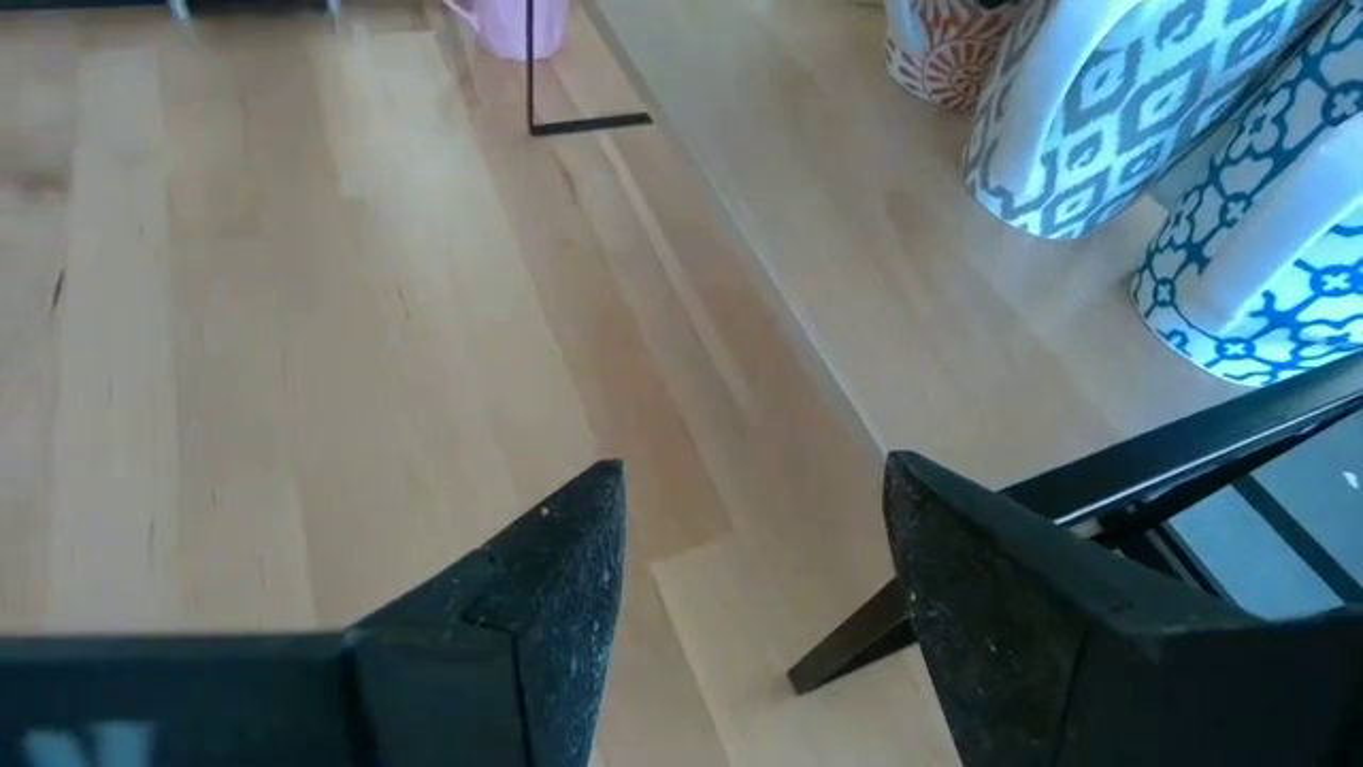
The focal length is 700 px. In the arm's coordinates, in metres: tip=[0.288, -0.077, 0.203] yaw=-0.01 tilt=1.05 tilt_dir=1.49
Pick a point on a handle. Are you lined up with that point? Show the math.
Handle: at (1308, 201)
Spot straight below the gripper: below the image
Offset right in the image ≈ 0.164 m
Offset up in the image ≈ 0.106 m
Image right, in the arm's axes = (cos(yaw), sin(yaw)) = (cos(-0.01), sin(-0.01)) = (1.000, -0.010)
Image up, in the arm's axes = (-sin(yaw), cos(yaw)) = (0.010, 1.000)
Move = offset right · image right + offset up · image up = 0.164 · (1.000, -0.010) + 0.106 · (0.010, 1.000) = (0.165, 0.104) m
New position = tip + move = (0.288, -0.077) + (0.165, 0.104) = (0.453, 0.027) m
Distance to move = √(0.165² + 0.104²) = 0.195 m
Lined up (within 0.02 m)? 0.195 ≥ 0.02, so no
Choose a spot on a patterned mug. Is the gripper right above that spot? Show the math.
Patterned mug: at (944, 35)
Spot straight below the gripper: below the image
Offset right in the image ≈ 0.108 m
Offset up in the image ≈ 0.253 m
Image right, in the arm's axes = (cos(yaw), sin(yaw)) = (cos(-0.01), sin(-0.01)) = (1.000, -0.010)
Image up, in the arm's axes = (-sin(yaw), cos(yaw)) = (0.010, 1.000)
Move = offset right · image right + offset up · image up = 0.108 · (1.000, -0.010) + 0.253 · (0.010, 1.000) = (0.111, 0.252) m
New position = tip + move = (0.288, -0.077) + (0.111, 0.252) = (0.399, 0.175) m
Distance to move = √(0.111² + 0.252²) = 0.275 m
Lined up (within 0.02 m)? 0.275 ≥ 0.02, so no
